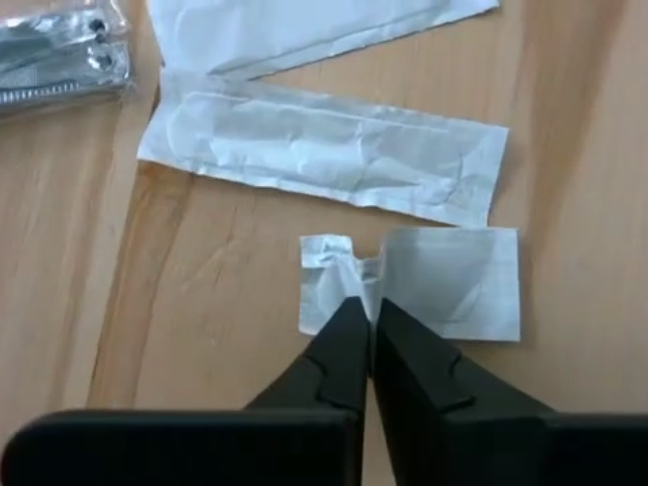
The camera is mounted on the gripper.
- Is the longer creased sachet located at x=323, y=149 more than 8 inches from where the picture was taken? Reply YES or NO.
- NO
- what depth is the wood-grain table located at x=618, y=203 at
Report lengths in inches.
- 3.5 inches
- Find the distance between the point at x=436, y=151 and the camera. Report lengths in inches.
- 3.6 inches
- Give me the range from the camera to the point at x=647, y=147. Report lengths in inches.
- 3.5 inches
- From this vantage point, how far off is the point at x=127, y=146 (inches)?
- 3.7 inches
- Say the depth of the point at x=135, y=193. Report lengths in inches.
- 3.7 inches
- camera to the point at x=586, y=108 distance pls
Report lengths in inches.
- 3.5 inches
